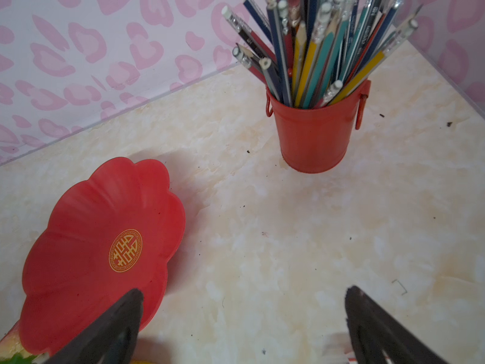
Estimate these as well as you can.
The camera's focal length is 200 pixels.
The fingertips would come level with the strawberry near <8, 345> after a forward move of 8 centimeters.
Centering the tool tip on the strawberry near <8, 345> calls for a sideways translation of 29 centimeters left.
The lateral offset of the bowl near <85, 252> from the gripper fingertips is 25 centimeters left.
The forward distance from the fingertips along the gripper's axis to the bowl near <85, 252> is 18 centimeters.
In the eye-in-hand camera, the up/down gap between the gripper's aim and the strawberry near <8, 345> is 19 centimeters down.
